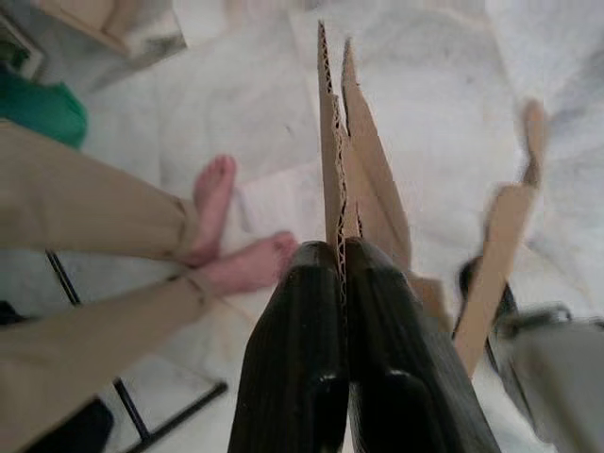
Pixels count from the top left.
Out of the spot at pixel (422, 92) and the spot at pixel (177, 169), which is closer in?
It looks like the spot at pixel (422, 92) is nearer.
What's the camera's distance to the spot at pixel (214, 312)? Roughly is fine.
Roughly 80 cm from the viewpoint.
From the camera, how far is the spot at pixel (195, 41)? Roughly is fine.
Roughly 83 cm.
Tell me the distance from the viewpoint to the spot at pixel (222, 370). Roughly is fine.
Around 80 cm.
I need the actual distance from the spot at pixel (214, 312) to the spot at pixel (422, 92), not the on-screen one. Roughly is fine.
It comes to 59 cm.
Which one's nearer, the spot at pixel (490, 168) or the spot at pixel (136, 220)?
I'd say the spot at pixel (136, 220).
